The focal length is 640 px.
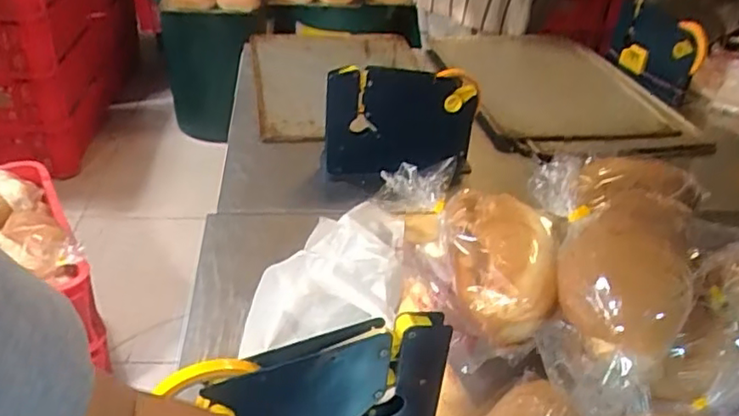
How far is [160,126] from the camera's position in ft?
7.658

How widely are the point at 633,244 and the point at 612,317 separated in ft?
0.224

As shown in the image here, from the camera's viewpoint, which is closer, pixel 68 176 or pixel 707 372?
pixel 707 372

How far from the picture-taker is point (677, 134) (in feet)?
3.489

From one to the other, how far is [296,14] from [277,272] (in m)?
1.744

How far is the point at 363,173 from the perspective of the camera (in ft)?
2.953

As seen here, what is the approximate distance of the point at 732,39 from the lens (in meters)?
1.327

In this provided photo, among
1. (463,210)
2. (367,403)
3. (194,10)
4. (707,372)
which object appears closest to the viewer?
(367,403)

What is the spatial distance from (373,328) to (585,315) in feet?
0.718

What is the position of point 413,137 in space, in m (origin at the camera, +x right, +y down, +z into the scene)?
(0.063, -0.101, 0.914)

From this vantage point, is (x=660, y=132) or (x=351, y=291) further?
(x=660, y=132)

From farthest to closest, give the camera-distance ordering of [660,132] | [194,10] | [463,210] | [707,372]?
[194,10] > [660,132] > [463,210] > [707,372]

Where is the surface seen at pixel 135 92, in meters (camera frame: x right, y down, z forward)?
(-0.902, -0.447, 2.464)

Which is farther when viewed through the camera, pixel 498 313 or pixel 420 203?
pixel 420 203

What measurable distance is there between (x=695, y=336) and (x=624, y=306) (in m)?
0.092

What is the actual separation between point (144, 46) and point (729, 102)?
204.3 cm

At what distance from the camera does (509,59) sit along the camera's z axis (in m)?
1.268

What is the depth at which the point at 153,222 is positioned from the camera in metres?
1.813

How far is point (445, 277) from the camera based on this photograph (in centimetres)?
72.1

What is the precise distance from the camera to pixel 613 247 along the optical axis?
1.907 ft

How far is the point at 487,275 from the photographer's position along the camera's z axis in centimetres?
63.5

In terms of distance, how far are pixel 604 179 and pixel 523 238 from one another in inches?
8.32

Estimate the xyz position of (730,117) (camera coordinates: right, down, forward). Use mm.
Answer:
(649, -162, 1148)
